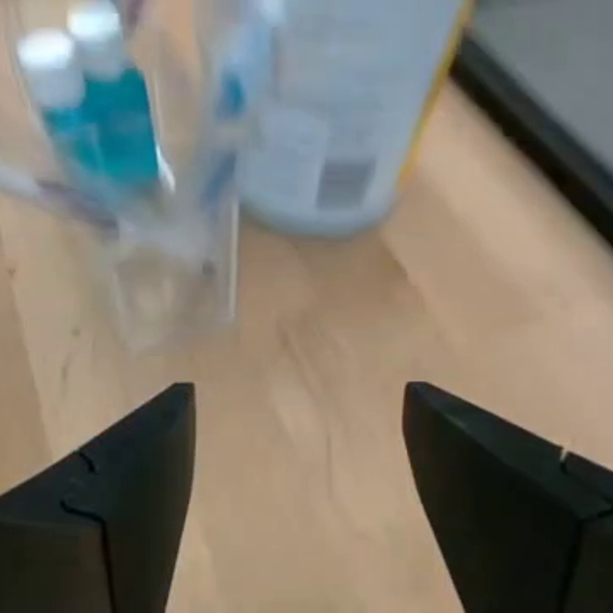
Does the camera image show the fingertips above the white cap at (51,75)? nope
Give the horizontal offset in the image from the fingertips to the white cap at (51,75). left by 0.087 meters
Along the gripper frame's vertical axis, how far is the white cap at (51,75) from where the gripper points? up by 0.066 meters
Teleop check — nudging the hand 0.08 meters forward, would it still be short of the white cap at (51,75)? yep
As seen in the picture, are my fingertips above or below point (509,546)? above
